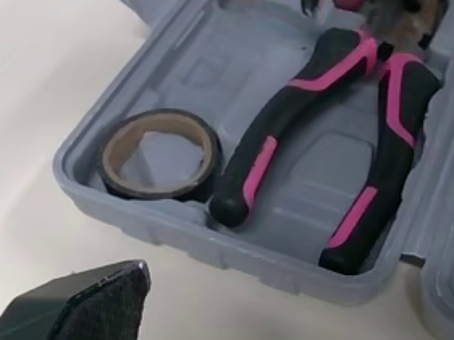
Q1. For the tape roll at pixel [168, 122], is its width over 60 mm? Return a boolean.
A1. false

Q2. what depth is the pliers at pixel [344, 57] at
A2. approximately 241 mm

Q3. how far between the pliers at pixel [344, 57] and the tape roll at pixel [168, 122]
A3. approximately 71 mm

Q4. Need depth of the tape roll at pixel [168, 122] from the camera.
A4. approximately 234 mm

